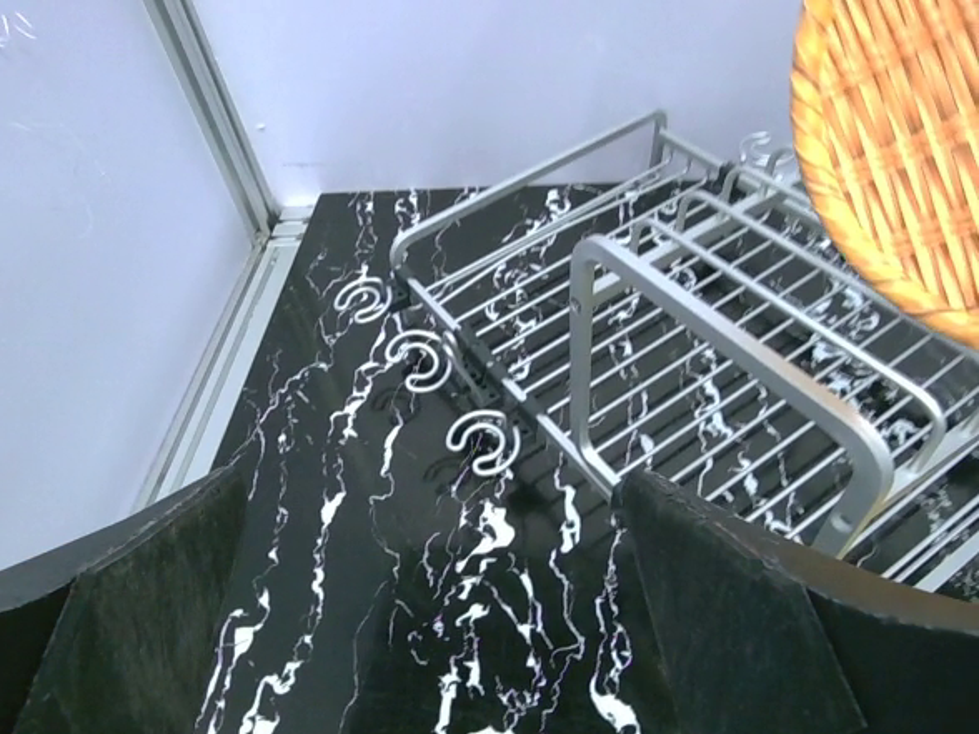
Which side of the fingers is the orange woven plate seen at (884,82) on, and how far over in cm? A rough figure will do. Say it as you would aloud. right fourteen centimetres
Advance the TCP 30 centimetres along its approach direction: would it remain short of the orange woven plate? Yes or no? no
